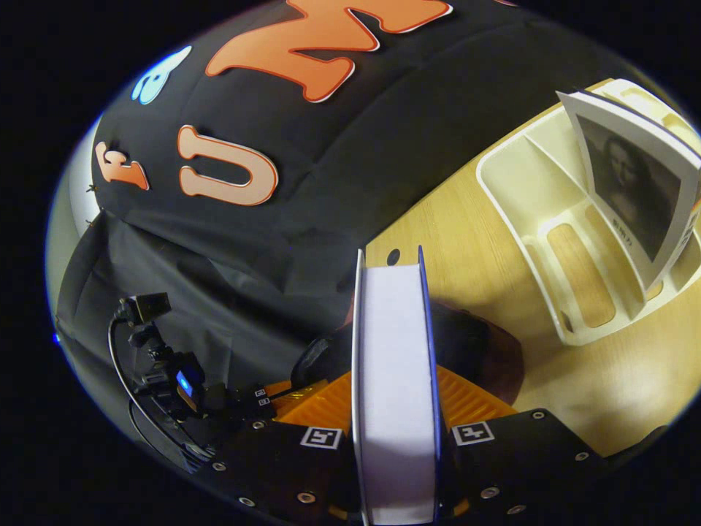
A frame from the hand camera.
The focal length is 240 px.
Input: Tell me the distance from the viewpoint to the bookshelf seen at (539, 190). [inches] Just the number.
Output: 9.0
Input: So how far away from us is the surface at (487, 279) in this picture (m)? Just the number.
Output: 0.365
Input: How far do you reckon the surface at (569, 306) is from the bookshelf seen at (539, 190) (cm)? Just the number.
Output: 19.3
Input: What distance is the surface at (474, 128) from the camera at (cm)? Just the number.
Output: 38.1
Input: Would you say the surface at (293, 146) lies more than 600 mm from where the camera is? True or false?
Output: False
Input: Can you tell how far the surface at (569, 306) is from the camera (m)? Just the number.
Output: 0.218
